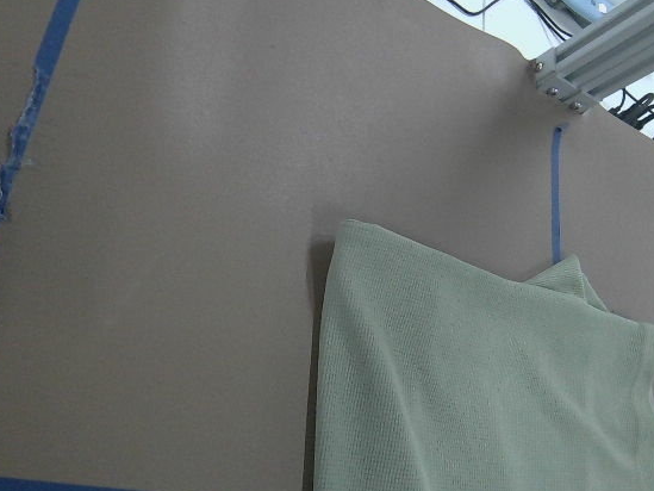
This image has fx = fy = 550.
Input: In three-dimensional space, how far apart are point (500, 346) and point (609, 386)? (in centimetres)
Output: 12.2cm
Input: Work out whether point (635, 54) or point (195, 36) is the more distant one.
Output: point (635, 54)
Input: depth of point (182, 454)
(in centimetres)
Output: 27.5cm
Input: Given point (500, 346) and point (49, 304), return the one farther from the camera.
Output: point (500, 346)
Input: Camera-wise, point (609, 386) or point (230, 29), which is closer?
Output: point (230, 29)
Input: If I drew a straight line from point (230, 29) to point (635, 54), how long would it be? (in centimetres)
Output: 32.8cm
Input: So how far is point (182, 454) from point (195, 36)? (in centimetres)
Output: 24.6cm
